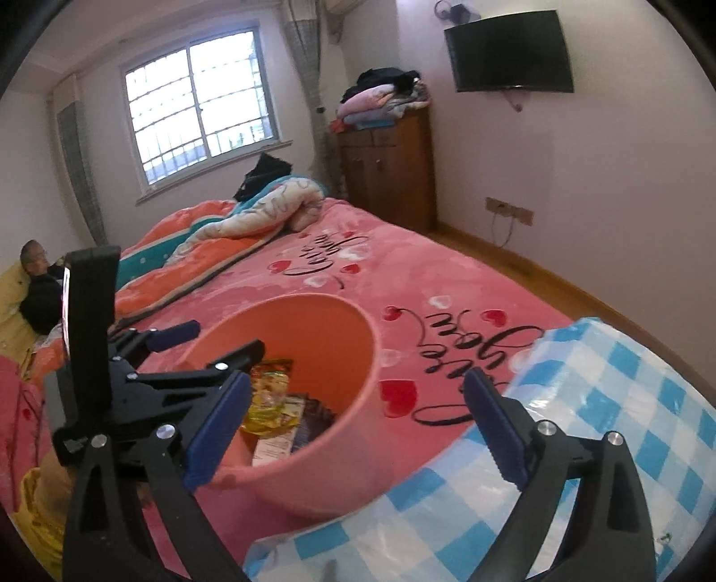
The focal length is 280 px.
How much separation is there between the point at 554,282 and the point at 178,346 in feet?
5.72

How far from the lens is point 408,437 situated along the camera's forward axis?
1.233ft

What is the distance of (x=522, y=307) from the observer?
53.9 cm

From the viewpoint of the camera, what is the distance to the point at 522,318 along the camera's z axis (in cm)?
51.4

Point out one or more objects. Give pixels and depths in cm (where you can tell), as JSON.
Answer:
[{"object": "blue checked cloth", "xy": [605, 404]}, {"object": "bin", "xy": [313, 471], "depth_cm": 16.0}, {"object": "person", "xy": [39, 287]}]

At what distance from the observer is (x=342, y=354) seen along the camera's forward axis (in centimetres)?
30.2

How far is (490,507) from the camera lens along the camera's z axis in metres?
0.19

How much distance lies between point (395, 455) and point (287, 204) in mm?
953

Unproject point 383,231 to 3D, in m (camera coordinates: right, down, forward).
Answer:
(0.083, -0.233, 0.953)

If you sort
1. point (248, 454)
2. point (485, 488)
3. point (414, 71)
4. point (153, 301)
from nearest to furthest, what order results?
point (485, 488) < point (248, 454) < point (153, 301) < point (414, 71)

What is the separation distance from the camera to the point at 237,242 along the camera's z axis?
0.99m

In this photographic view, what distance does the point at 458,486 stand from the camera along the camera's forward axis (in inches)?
8.40

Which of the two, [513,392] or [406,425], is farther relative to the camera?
[406,425]

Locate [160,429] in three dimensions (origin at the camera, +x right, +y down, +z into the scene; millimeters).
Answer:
(-63, 42, 63)

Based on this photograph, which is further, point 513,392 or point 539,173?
point 539,173

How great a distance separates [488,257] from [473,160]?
2.078 ft

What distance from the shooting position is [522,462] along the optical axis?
60 millimetres

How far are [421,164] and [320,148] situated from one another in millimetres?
1172
